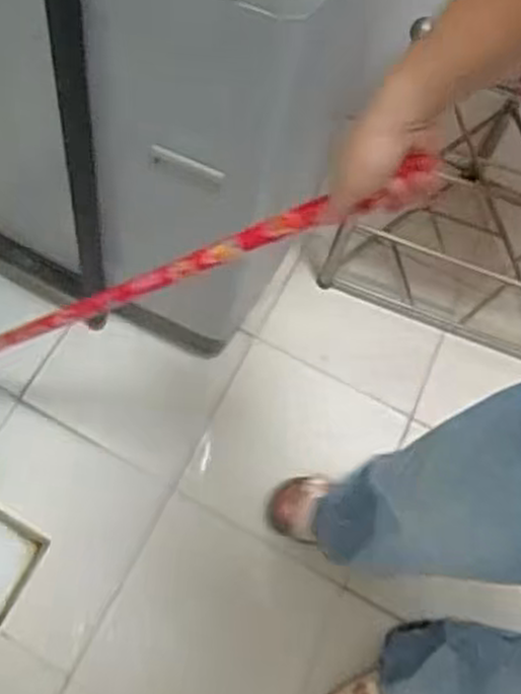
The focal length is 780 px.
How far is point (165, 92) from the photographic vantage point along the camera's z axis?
1.008 m

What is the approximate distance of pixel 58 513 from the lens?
1.244 m

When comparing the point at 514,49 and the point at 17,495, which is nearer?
the point at 514,49

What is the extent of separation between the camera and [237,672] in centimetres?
120.6

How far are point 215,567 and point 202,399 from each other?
0.256 metres

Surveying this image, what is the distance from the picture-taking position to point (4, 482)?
49.03 inches

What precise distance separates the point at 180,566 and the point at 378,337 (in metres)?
0.505

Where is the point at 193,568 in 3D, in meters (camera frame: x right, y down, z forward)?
(-0.105, 0.325, 1.250)

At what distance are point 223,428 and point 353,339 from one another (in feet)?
0.919

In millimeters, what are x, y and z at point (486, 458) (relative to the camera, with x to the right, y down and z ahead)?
(185, 87, 688)

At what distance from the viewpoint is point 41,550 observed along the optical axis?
48.06 inches

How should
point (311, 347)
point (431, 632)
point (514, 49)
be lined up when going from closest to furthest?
point (514, 49) → point (431, 632) → point (311, 347)

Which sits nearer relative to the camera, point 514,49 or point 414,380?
point 514,49

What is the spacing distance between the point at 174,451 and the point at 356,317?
398 mm

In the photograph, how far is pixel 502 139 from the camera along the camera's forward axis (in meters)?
1.324

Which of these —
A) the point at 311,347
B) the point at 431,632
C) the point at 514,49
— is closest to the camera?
the point at 514,49

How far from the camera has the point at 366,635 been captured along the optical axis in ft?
4.041

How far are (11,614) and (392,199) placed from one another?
899 millimetres

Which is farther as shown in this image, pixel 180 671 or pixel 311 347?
pixel 311 347

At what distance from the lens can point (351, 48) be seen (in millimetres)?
1269

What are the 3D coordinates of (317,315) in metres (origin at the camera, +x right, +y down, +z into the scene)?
(0.100, -0.062, 1.411)

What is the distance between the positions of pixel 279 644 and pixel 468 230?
792 mm

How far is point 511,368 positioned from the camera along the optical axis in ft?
4.625
